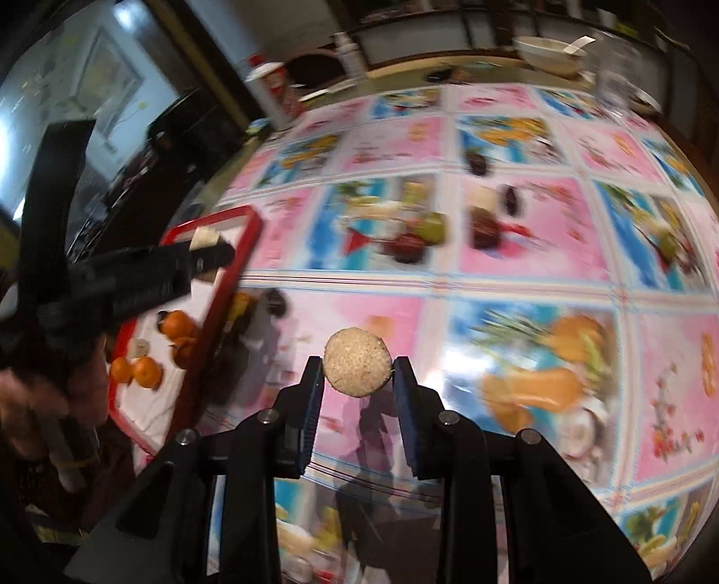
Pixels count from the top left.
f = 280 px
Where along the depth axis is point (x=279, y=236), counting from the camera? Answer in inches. about 11.6 in
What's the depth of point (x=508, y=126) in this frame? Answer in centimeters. about 26.4 cm
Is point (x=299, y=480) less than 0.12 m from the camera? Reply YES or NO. NO
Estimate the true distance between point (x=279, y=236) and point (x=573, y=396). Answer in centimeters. about 30.5 cm
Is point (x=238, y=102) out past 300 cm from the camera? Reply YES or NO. NO
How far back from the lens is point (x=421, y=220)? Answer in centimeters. about 21.0 cm
